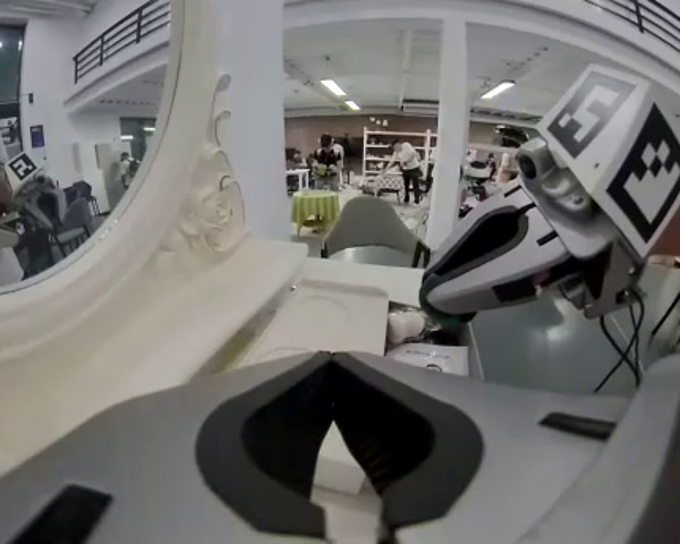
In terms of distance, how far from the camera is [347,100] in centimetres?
360.7

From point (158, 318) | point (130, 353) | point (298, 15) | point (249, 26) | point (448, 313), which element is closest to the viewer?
point (448, 313)

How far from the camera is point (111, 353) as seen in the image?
19.7cm

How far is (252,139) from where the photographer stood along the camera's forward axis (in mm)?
429

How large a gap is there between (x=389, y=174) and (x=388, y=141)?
0.69 m

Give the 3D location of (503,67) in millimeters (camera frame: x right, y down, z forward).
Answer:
(2374, -2719, 2233)

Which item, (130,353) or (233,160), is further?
(233,160)

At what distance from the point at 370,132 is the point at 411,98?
3.460 feet

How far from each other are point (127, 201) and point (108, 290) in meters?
0.11

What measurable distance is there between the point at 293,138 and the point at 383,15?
3.01 m

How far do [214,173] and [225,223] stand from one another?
0.09 meters

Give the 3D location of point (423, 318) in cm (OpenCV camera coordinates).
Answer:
(11.7, 6.8, 33.6)

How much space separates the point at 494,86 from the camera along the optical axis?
2.80 meters

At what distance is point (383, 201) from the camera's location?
1.20m

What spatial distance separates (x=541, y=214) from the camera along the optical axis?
13.4cm

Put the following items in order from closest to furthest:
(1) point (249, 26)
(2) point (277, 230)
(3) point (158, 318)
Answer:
(3) point (158, 318)
(1) point (249, 26)
(2) point (277, 230)

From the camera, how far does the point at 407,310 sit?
1.116 ft

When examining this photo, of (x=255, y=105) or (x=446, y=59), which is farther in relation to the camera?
(x=446, y=59)

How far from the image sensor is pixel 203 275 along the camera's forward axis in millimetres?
349

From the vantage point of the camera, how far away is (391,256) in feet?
3.94

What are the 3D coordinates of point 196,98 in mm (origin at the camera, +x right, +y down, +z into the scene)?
(-206, -244, 251)

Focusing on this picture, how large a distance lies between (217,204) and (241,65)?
277mm

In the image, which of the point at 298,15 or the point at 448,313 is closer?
the point at 448,313
